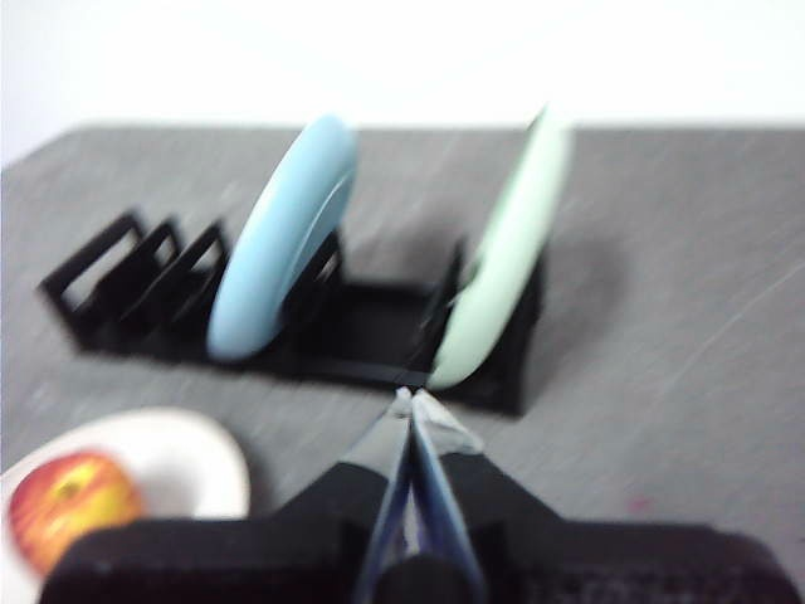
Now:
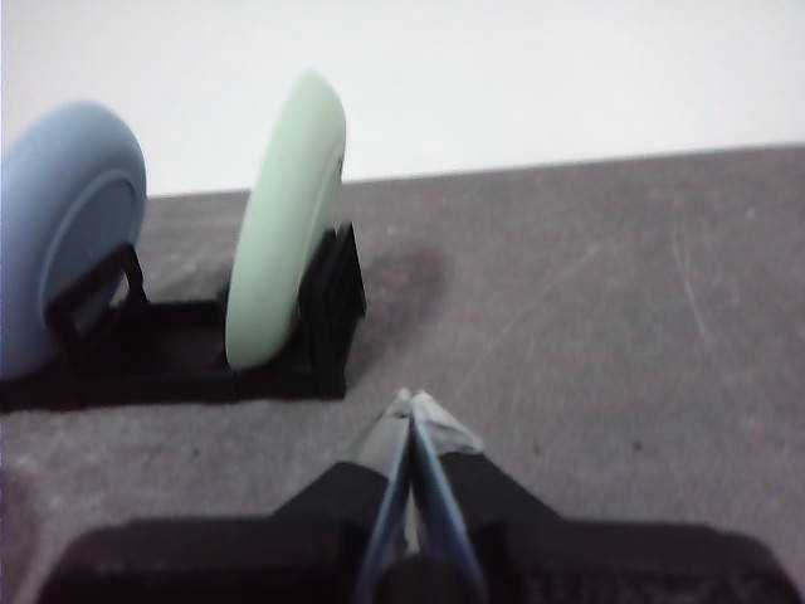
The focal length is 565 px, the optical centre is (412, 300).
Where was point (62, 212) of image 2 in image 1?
[304, 233]
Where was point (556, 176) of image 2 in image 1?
[763, 148]
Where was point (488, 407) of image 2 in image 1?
[666, 454]
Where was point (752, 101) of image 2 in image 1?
out of view
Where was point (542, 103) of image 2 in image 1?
[763, 59]
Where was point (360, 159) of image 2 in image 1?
[540, 102]
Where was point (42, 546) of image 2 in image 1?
hidden
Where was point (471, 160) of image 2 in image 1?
[663, 113]
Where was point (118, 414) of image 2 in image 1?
[330, 388]
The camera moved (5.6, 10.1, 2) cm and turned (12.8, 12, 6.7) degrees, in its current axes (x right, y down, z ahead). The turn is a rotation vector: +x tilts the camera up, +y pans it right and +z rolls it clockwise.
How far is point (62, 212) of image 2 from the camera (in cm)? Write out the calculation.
In image 1: (304, 233)
Lens distortion: small
Without the rotation = (304, 233) rotated by (-12.8, -12, -6.7) degrees = (174, 381)
Disparity in y = 381 − 212 = 169 px
Pixels from centre = 381 − 300 = 81 px
Depth = (focal length × move down − pixels from centre × move ahead) ÷ disparity = (565 × 10.1 − 81 × 2) ÷ 169 = (5706.5 − 162) ÷ 169 = 5544.5 ÷ 169 = 32.8 cm
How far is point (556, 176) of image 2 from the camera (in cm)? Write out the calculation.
In image 1: (763, 148)
Lens distortion: small
Without the rotation = (763, 148) rotated by (-12.8, -12, -6.7) degrees = (596, 258)
Disparity in y = 258 − 176 = 82 px
Pixels from centre = 258 − 300 = -42 px
Depth = (focal length × move down − pixels from centre × move ahead) ÷ disparity = (565 × 10.1 − (-42) × 2) ÷ 82 = (5706.5 − (-84)) ÷ 82 = 5790.5 ÷ 82 = 70.6 cm
